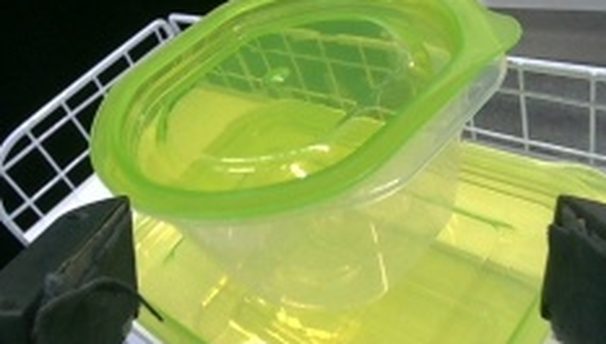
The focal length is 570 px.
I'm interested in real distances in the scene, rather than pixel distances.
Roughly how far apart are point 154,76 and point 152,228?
0.067 metres

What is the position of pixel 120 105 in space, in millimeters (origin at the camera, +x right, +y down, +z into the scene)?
(-53, -19, 165)

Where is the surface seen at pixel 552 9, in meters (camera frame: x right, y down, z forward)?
(0.765, -0.497, 1.765)

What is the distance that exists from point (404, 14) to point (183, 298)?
0.114 metres

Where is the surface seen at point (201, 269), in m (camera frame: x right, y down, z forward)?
(-0.036, 0.034, 0.197)

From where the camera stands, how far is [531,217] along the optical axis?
0.547ft

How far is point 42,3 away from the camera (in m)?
1.151

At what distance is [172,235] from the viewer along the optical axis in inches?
8.40

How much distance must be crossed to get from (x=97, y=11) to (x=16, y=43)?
0.617ft

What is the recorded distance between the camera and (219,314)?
0.178 metres

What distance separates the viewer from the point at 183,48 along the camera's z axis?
0.185 metres

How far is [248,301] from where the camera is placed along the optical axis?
7.06 inches

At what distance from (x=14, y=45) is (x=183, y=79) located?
3.670ft

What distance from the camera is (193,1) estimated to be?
1.451 m

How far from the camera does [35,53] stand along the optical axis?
1.169m

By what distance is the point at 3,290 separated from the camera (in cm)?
7.0
